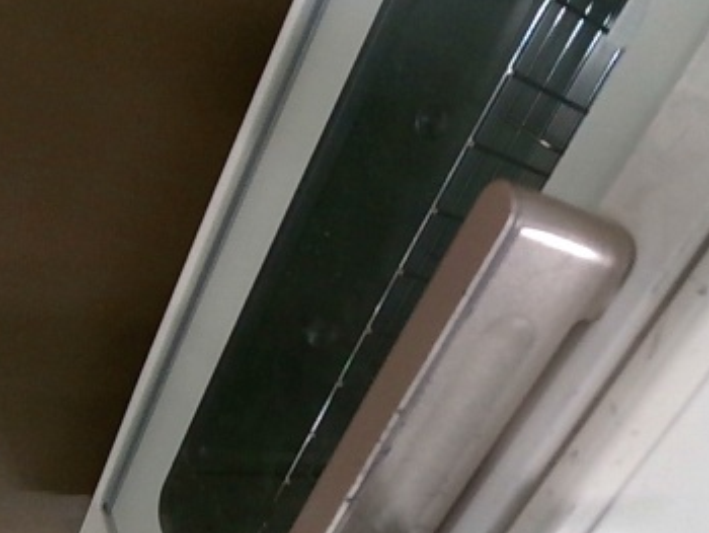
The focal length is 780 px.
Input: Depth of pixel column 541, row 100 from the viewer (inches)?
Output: approximately 8.5 in
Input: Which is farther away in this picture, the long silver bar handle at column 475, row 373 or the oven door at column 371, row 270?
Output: the oven door
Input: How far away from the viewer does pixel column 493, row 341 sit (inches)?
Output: approximately 5.0 in
